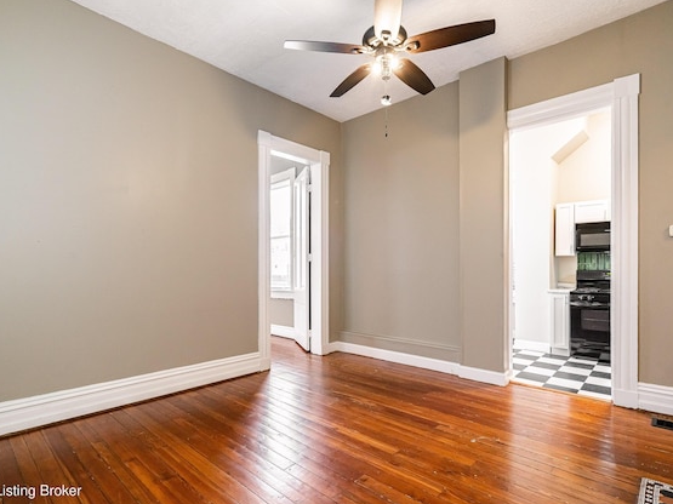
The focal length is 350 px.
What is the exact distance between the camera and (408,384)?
3.40 m

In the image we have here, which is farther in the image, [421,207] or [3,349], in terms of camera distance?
[421,207]

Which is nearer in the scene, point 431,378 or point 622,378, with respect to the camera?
point 622,378

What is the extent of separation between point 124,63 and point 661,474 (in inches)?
181

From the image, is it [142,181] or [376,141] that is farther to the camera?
[376,141]

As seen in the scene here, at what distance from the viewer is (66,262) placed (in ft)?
8.60

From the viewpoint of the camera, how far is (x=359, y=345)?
15.1 ft

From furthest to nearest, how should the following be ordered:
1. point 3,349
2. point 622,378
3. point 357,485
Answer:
point 622,378 > point 3,349 > point 357,485

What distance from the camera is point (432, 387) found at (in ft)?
10.9

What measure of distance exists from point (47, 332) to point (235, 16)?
2776 millimetres

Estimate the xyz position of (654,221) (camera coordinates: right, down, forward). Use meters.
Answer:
(2.42, -0.23, 2.72)

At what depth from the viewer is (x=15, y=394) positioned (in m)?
2.38

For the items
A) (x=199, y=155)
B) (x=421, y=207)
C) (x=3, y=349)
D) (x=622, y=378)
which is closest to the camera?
(x=3, y=349)

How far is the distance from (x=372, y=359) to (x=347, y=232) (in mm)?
1702

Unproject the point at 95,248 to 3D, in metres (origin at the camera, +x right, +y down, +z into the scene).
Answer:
(-1.89, -0.02, 2.76)

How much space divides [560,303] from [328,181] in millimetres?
3481

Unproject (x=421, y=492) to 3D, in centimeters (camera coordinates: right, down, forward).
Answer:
(42, 118, 173)

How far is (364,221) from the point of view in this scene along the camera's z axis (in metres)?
4.67

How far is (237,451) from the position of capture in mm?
2132

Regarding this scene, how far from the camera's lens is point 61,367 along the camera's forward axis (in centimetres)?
257

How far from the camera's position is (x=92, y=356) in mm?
2717

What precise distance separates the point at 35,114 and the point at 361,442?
3192 mm

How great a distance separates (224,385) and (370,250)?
2.34m
